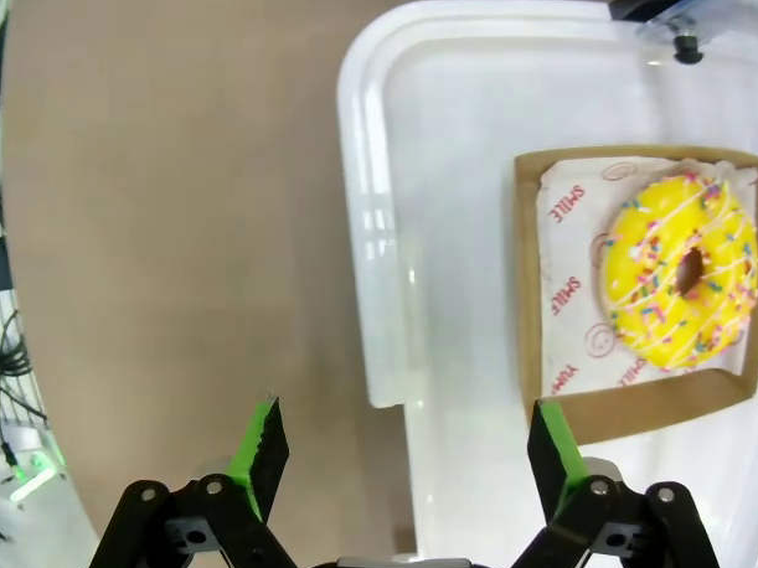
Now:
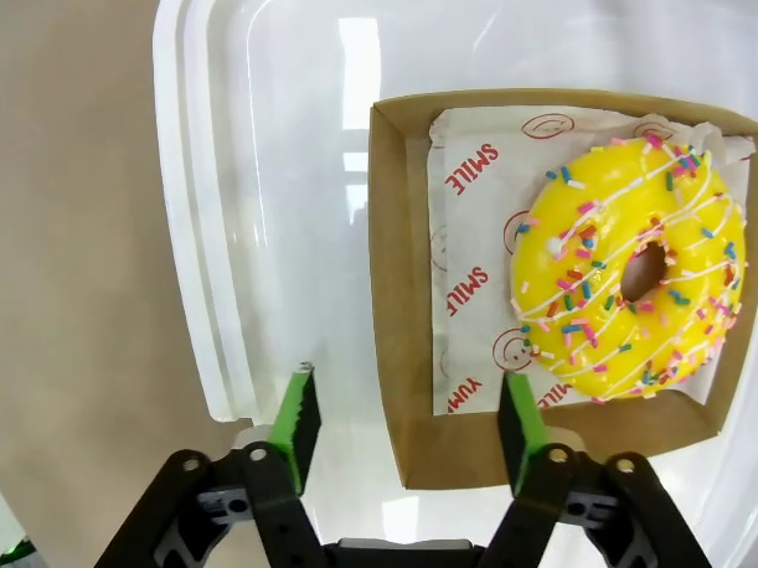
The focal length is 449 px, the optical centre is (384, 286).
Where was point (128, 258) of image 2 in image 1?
[284, 279]
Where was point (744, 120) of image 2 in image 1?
[749, 157]
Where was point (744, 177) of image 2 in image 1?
[752, 197]
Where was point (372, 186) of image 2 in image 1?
[514, 215]
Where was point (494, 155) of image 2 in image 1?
[581, 193]
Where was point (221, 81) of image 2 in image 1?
[386, 135]
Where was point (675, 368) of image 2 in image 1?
[718, 338]
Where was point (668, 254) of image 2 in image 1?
[704, 256]
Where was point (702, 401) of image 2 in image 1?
[738, 372]
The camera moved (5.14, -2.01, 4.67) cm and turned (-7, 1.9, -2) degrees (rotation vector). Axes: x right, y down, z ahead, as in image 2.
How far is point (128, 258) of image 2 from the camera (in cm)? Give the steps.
Same point in image 1: (284, 279)
Lens distortion: too large to triangulate
Depth by eye ≈ 16.7 cm
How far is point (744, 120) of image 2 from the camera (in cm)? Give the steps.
Same point in image 1: (749, 157)
Lens distortion: too large to triangulate
Depth by eye ≈ 11.2 cm
